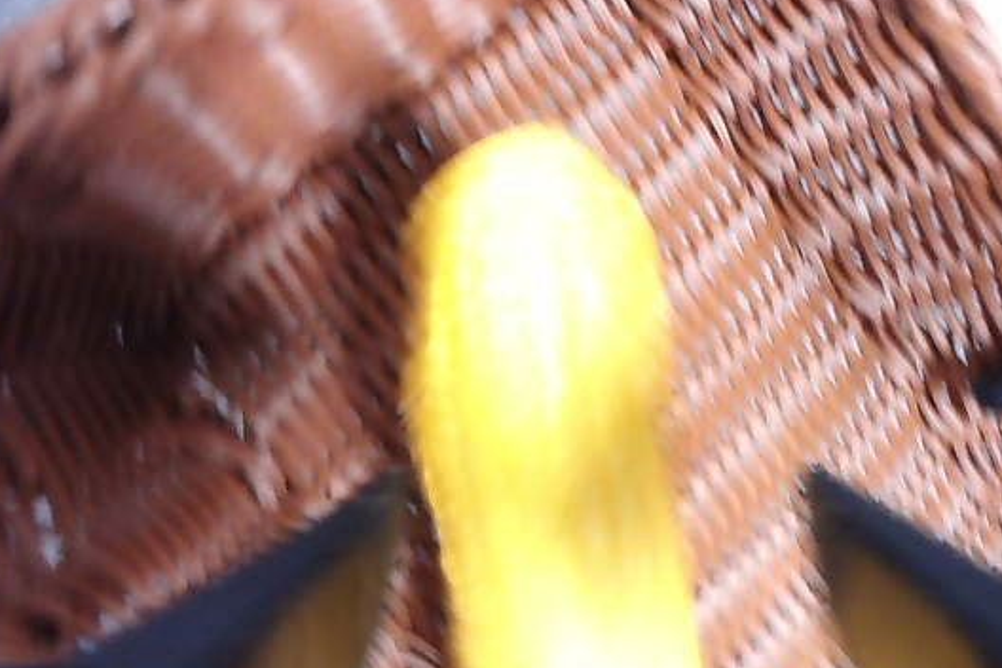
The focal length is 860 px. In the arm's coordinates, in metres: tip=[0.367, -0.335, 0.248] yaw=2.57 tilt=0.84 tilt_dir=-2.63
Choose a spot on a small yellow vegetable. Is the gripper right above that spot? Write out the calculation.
Small yellow vegetable: pixel (545, 437)
Spot straight below the gripper: (484, 535)
Gap right in the image ≈ 0.008 m
Gap up in the image ≈ 0.019 m
Image right, in the arm's axes = (cos(yaw), sin(yaw)) = (cos(2.57), sin(2.57)) = (-0.841, 0.541)
Image up, in the arm's axes = (-sin(yaw), cos(yaw)) = (-0.541, -0.841)
Move = gap right · image right + gap up · image up = 0.008 · (-0.841, 0.541) + 0.019 · (-0.541, -0.841) = (-0.017, -0.012) m
Target = tip + move = (0.367, -0.335) + (-0.017, -0.012) = (0.350, -0.347) m
Distance to move = √((-0.017)² + (-0.012)²) = 0.021 m
Lined up (within 0.02 m)? 0.021 ≥ 0.02, so no
